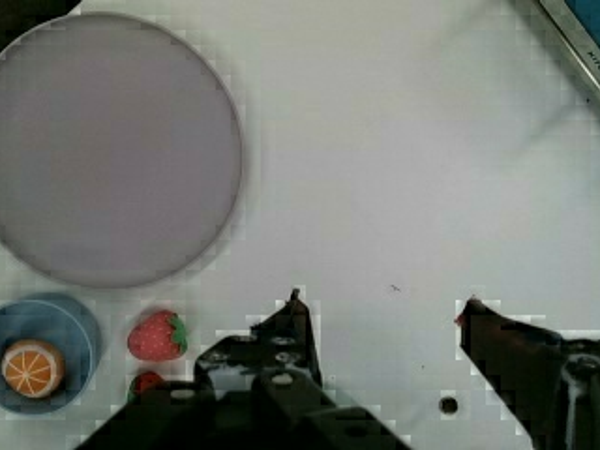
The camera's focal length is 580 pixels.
How far does the spot at pixel 516,85 sit from the spot at pixel 180,252? Measure in cm. Tell me briefly. Approximately 34.9cm.
i need the depth for the table near 394,188
Measure in cm. Answer in a sentence. If it isn't there, say "none". It's about 54.7cm away.
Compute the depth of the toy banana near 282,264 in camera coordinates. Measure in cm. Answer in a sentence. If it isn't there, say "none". none
How far from the camera would you say the spot at pixel 209,134 is? Measure in cm. Tell me briefly. Depth: 52.1cm.
